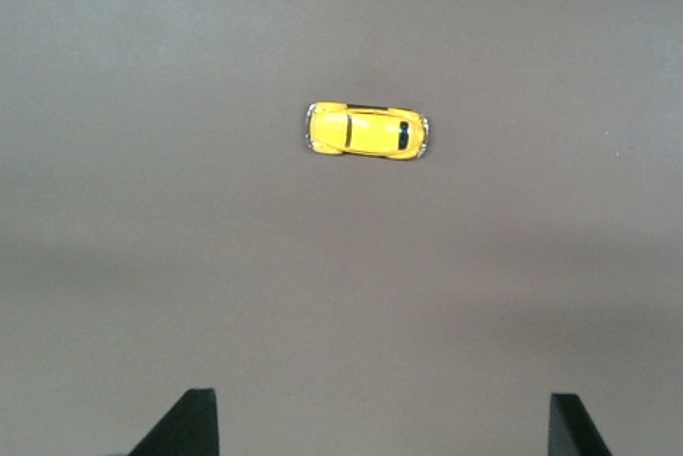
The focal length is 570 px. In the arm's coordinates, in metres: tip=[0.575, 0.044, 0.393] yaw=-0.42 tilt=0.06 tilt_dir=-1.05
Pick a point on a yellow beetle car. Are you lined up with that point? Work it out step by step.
Yellow beetle car: at (365, 130)
Spot straight below the gripper: (391, 201)
Gap right in the picture: about -0.022 m
Gap up in the picture: about 0.069 m
Picture right, in the arm's axes = (cos(yaw), sin(yaw)) = (cos(-0.42), sin(-0.42)) = (0.913, -0.408)
Picture up, in the arm's axes = (-sin(yaw), cos(yaw)) = (0.408, 0.913)
Move = gap right * picture right + gap up * picture up = -0.022 * (0.913, -0.408) + 0.069 * (0.408, 0.913) = (0.008, 0.072) m
Target = tip + move = (0.575, 0.044) + (0.008, 0.072) = (0.583, 0.116) m
Length of the move = sqrt(0.008^2 + 0.072^2) = 0.072 m
Lined up (within 0.02 m)? 0.072 >= 0.02, so no
